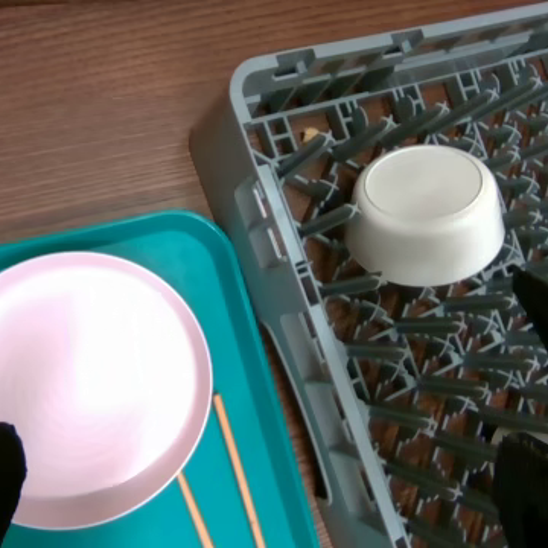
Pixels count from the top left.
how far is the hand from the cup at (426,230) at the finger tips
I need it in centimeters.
28.5
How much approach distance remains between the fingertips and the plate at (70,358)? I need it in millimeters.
219
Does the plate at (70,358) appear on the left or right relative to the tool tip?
left
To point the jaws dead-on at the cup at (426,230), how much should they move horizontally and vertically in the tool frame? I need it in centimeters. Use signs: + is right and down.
[11.7, 5.2]
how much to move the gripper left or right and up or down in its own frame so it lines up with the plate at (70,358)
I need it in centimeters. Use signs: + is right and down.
[-13.5, 13.6]
